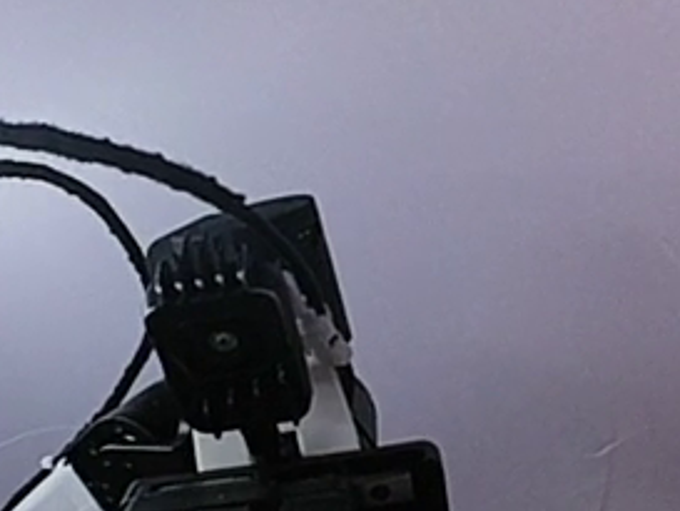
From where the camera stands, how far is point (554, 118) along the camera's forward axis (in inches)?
24.82

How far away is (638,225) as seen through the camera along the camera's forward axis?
2.067 ft

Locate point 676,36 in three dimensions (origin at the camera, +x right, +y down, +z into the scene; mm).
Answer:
(266, -175, 620)

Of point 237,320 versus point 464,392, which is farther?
point 464,392

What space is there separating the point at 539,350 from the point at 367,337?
134 mm

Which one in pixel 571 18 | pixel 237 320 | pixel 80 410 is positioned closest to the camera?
pixel 237 320

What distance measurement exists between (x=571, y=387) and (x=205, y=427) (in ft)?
1.53

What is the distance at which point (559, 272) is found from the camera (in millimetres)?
637

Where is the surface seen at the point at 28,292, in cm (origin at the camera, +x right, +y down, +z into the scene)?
(-25.6, 2.9, 66.6)

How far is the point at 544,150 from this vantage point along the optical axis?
633 millimetres

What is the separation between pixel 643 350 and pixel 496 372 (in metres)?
0.12

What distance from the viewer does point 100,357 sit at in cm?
66.3

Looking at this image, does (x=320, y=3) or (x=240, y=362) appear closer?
(x=240, y=362)

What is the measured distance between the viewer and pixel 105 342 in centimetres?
66.2

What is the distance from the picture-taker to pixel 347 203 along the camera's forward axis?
64.5cm

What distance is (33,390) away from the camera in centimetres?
67.0

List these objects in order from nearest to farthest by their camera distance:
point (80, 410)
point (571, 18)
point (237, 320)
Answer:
point (237, 320), point (571, 18), point (80, 410)

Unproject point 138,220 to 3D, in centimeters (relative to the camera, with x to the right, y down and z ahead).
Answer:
(-15.8, -2.8, 65.3)

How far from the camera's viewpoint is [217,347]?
21.4 cm

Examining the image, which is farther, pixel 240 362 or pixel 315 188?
pixel 315 188

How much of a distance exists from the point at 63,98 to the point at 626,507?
56.5 centimetres

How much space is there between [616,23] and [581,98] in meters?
0.07

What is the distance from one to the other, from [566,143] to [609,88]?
0.183 feet
